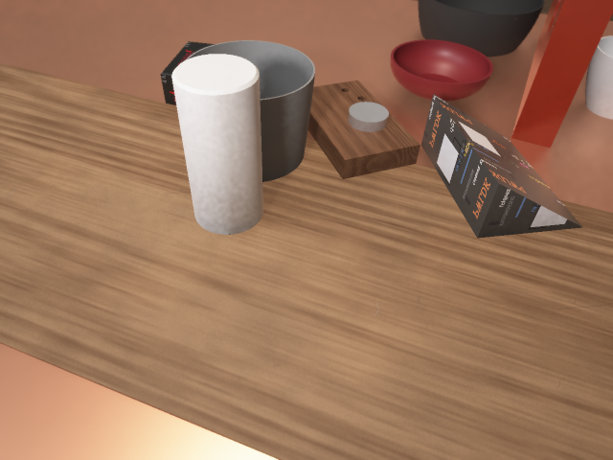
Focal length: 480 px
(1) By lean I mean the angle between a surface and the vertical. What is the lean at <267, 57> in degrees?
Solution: 4 deg
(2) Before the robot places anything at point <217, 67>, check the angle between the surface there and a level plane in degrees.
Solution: 0 deg
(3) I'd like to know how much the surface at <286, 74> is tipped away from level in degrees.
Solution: 86 deg
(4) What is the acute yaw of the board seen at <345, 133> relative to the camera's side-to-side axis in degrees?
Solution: 69 deg
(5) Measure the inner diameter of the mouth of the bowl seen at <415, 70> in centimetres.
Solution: 7.8 centimeters
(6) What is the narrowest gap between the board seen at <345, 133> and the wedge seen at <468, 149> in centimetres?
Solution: 1.1 centimeters
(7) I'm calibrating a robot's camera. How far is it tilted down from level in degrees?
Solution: 44 deg
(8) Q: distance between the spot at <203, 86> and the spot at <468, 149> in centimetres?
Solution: 15.6 centimeters
